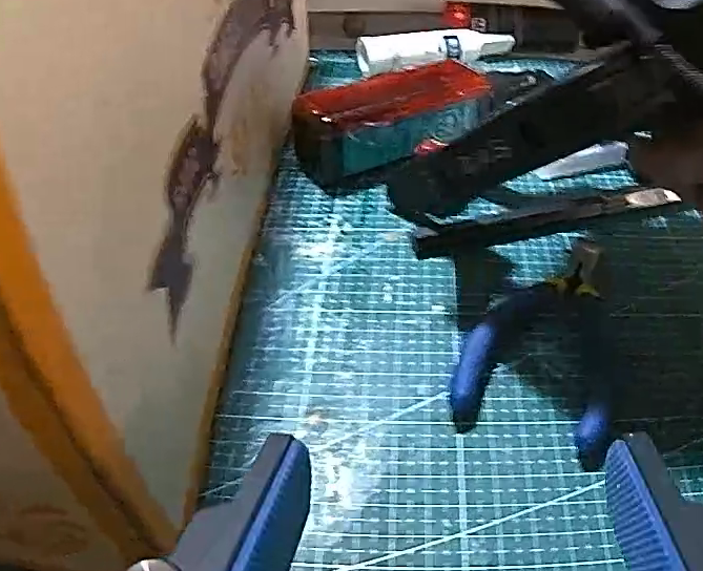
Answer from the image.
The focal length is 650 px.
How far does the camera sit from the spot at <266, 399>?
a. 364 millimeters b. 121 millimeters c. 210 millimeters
c

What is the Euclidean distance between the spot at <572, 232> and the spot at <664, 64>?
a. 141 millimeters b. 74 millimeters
a

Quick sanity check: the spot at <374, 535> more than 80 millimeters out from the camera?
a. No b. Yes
b

